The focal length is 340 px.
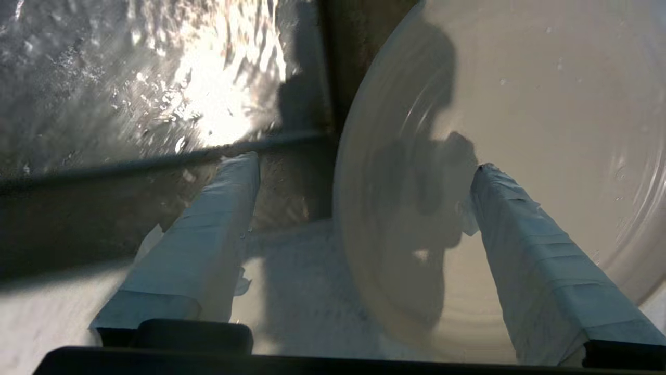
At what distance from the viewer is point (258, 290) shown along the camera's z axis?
178 millimetres

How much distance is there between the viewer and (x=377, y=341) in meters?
0.189

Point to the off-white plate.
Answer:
[546, 94]

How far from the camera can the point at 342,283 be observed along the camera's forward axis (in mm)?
185

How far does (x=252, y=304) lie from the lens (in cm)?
17.8
